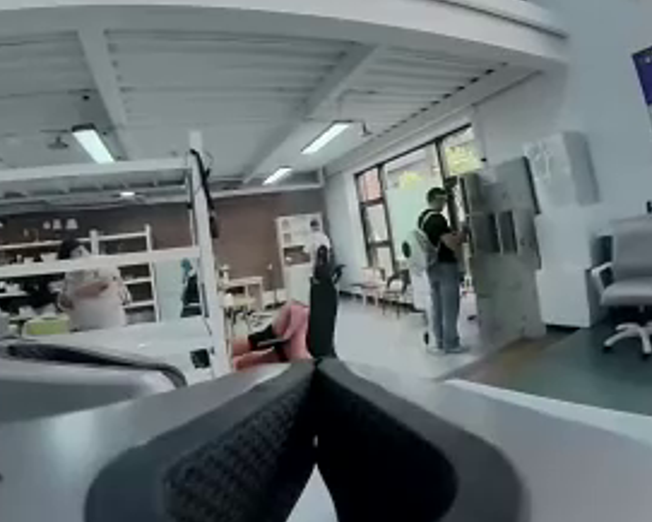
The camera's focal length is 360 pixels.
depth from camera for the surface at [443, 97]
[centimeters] It's roughly 402.4 cm from the lens.
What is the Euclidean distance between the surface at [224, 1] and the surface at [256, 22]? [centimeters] It comes to 24.0 cm.
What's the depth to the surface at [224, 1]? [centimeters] 156.5 cm or so.
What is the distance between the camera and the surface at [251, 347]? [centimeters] The depth is 299.1 cm.
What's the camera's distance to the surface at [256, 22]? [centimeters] It's about 176.0 cm away.
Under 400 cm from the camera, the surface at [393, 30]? Yes.
